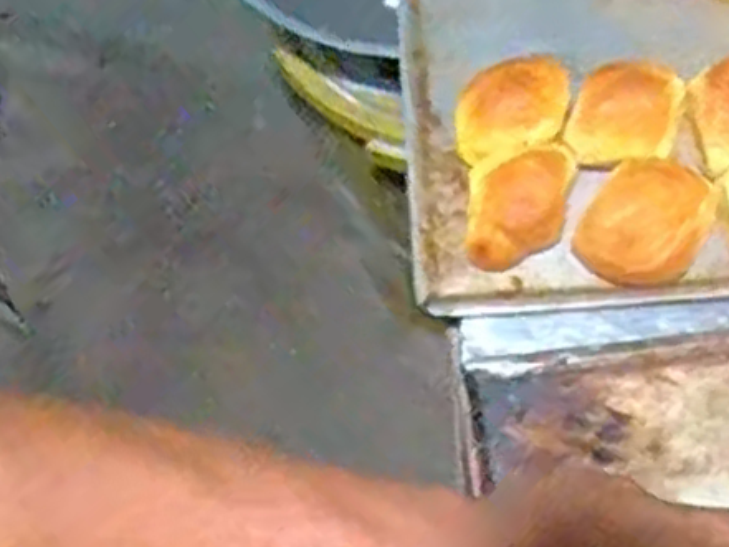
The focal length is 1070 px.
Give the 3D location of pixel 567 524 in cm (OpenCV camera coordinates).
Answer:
(8.1, 10.0, 42.4)

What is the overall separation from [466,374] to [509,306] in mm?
45

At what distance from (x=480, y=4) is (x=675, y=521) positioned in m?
0.37

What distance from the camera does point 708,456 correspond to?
1.750 feet

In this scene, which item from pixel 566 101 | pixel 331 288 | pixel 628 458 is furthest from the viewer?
pixel 331 288

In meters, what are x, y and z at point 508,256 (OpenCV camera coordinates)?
(0.078, -0.009, 0.580)

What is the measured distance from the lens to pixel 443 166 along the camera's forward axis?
1.995ft

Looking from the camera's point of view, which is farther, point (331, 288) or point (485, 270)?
point (331, 288)

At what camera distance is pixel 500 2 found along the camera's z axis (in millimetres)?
678

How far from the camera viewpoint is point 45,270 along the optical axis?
1622mm

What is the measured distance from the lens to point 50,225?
5.278 ft

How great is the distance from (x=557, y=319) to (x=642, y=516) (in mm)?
155

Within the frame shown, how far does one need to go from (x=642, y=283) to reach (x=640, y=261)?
1.4 centimetres

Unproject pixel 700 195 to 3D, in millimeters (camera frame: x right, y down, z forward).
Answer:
(173, -40, 543)

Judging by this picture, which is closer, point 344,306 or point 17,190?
point 344,306

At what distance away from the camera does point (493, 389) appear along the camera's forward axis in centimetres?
55.5

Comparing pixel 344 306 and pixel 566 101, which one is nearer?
pixel 566 101

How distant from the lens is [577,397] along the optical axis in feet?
1.80

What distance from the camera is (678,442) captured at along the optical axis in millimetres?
537

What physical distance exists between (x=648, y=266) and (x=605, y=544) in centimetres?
18.1

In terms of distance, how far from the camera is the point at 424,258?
59.2cm

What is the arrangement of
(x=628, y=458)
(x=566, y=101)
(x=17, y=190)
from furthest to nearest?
(x=17, y=190)
(x=566, y=101)
(x=628, y=458)

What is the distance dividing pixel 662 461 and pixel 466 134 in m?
0.21
